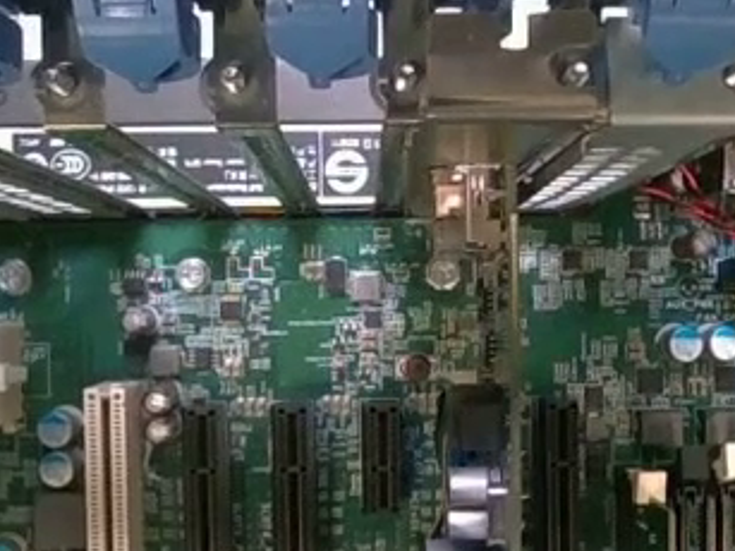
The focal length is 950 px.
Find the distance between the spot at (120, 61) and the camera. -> roughly 4.1 inches
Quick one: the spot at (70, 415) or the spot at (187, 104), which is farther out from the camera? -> the spot at (70, 415)
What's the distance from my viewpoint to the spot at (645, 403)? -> roughly 8.7 inches
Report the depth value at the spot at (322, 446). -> roughly 8.7 inches
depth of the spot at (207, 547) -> roughly 8.5 inches
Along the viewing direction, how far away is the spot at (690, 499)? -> roughly 8.4 inches
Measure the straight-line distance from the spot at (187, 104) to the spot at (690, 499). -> roughly 6.1 inches
